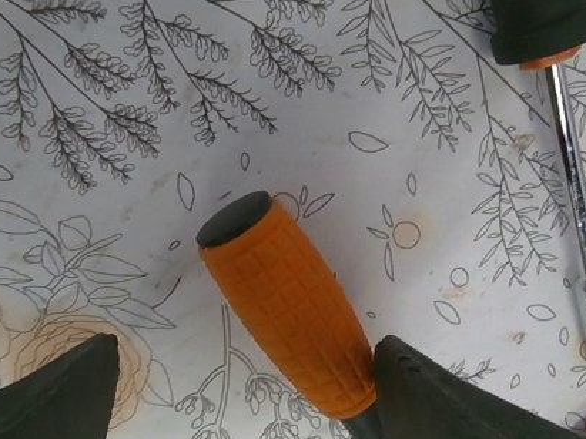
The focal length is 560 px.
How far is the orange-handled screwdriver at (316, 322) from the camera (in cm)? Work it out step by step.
Actual size ~ 2.4 cm
Edges: (269, 357), (348, 300)
Apparent size = sqrt((348 - 269)**2 + (357 - 300)**2) = 97 px
Distance = focal length * actual size / apparent size = 560 * 2.4 / 97 = 13.9 cm
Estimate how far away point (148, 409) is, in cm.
16.3
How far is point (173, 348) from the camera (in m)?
0.159
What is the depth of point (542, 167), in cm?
15.9
